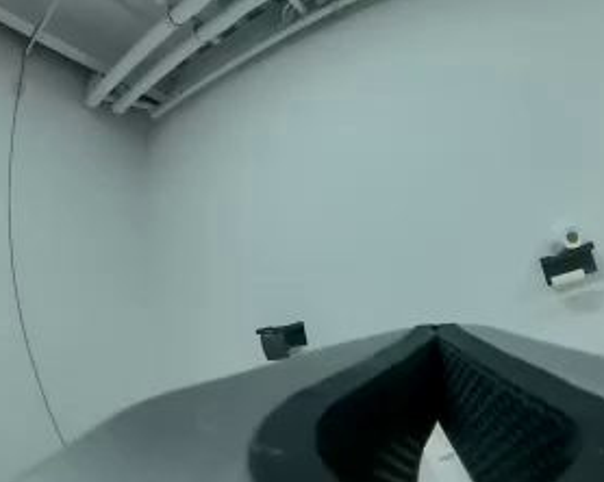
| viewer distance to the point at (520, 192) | 0.94 m |
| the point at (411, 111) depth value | 1.21 m |
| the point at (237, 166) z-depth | 1.79 m |
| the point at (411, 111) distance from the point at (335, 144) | 0.37 m |
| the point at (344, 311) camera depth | 1.34 m |
